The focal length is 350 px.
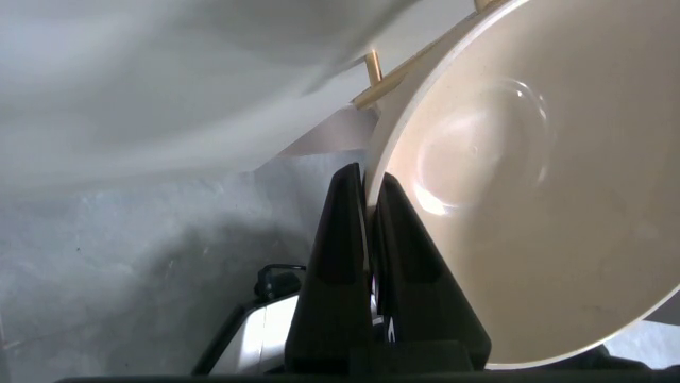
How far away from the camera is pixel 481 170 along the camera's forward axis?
0.175m

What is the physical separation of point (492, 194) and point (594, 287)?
0.066 m

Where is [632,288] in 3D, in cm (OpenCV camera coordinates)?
(13.9, 4.3, 16.3)

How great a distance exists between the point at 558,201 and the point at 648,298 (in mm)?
56

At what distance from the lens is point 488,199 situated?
180mm

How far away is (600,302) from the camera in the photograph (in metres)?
0.165

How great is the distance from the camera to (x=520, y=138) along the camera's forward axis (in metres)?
0.172

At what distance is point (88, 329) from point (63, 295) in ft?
0.243

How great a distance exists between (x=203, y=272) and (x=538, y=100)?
689 millimetres

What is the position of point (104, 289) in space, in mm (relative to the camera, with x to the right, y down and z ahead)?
(-419, 166, 616)

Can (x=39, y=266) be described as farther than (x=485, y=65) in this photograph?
Yes

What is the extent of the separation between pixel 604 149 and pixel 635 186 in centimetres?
2.3

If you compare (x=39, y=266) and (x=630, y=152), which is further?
(x=39, y=266)

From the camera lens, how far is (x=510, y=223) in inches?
7.18

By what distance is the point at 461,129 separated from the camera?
0.529ft

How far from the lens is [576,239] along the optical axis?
177mm

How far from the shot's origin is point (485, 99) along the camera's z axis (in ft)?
0.515

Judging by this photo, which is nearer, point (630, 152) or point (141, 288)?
point (630, 152)

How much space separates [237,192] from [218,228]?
86mm

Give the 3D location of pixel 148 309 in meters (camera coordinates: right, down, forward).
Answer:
(-0.361, 0.212, 0.653)

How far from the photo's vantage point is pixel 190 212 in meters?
0.695
